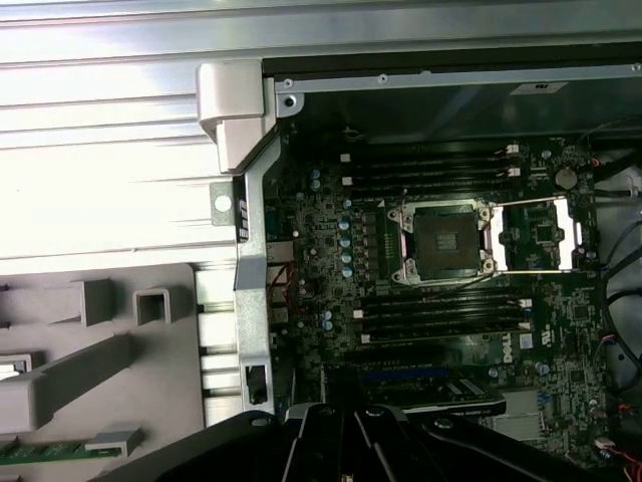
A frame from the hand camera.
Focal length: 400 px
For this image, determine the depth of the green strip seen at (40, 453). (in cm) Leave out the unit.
34.4
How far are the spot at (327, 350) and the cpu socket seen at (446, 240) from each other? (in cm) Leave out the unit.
14.6
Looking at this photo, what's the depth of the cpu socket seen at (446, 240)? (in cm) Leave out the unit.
35.7
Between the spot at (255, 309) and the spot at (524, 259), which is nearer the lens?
spot at (255, 309)
